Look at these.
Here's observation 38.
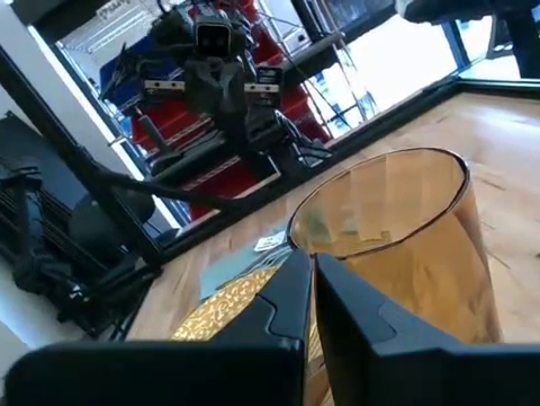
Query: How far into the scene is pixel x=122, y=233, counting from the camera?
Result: Approximately 769 mm.
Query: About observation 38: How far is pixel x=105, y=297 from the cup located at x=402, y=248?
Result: 810 mm or so.
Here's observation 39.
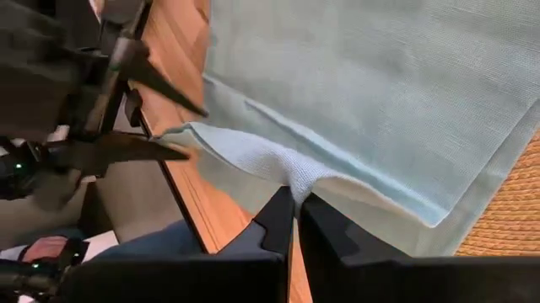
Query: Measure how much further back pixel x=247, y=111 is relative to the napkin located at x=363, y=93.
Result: Roughly 71 mm.
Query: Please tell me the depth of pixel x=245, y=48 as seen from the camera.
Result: Approximately 232 mm.
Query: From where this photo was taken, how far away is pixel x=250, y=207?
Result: Close to 264 mm.
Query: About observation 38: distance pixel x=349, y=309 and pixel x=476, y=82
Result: The distance is about 751 mm.
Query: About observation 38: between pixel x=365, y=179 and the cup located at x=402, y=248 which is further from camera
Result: Pixel x=365, y=179.
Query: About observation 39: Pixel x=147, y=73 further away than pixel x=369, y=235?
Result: Yes
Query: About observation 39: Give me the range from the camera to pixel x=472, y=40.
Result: Around 129 mm.
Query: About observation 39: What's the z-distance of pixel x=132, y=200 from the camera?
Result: Somewhere near 2323 mm.
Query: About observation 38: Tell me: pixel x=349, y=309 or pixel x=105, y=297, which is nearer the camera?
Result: Pixel x=349, y=309 is the nearer one.
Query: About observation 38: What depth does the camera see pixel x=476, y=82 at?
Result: 673 mm.
